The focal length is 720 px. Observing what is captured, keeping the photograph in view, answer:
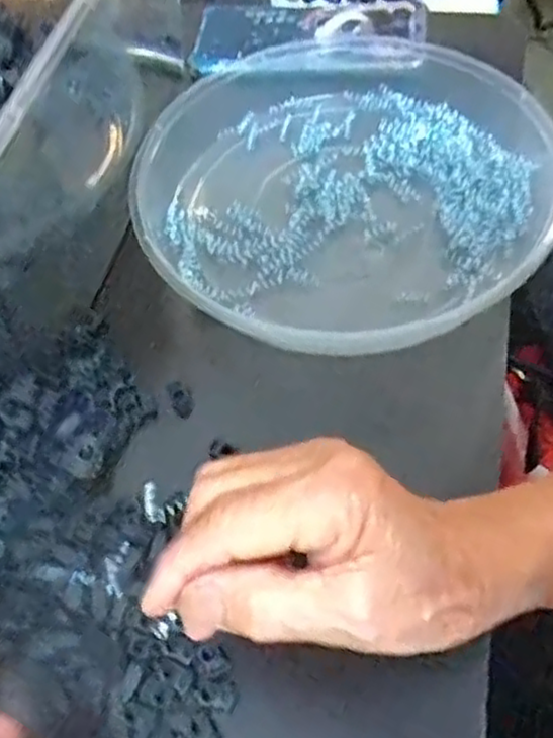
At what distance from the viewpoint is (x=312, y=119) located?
47.0 centimetres

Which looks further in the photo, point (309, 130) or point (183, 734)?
point (309, 130)

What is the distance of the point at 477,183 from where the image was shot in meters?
0.42

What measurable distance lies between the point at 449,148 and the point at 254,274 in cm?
14.5

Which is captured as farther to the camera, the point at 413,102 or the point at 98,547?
the point at 413,102

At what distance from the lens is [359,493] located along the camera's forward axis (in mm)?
235

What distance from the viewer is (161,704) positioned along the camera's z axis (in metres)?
0.29

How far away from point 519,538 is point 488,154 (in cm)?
25.7

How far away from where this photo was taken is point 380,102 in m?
0.47

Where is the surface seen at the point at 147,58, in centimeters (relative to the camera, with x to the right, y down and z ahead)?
(-9.0, -21.5, 49.3)

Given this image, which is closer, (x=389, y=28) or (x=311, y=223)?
(x=311, y=223)

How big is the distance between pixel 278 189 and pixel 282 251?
0.169 ft

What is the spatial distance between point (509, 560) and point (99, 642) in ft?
0.54

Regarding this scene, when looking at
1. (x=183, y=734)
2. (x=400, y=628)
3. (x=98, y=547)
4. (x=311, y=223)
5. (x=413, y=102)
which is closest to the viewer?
(x=400, y=628)

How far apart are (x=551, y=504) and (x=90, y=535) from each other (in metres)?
0.19

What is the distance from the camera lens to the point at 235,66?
49.5 centimetres

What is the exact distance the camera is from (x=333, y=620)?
22.8cm

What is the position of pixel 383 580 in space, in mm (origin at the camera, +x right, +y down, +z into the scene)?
(34, 66, 230)

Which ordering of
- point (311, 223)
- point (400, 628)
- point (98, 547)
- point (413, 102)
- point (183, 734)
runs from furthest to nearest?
point (413, 102)
point (311, 223)
point (98, 547)
point (183, 734)
point (400, 628)

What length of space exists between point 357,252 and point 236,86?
0.577 ft

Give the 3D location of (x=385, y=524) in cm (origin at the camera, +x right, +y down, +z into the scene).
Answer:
(3.5, 4.9, 23.4)

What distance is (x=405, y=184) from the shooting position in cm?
42.9

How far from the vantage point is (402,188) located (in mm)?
428
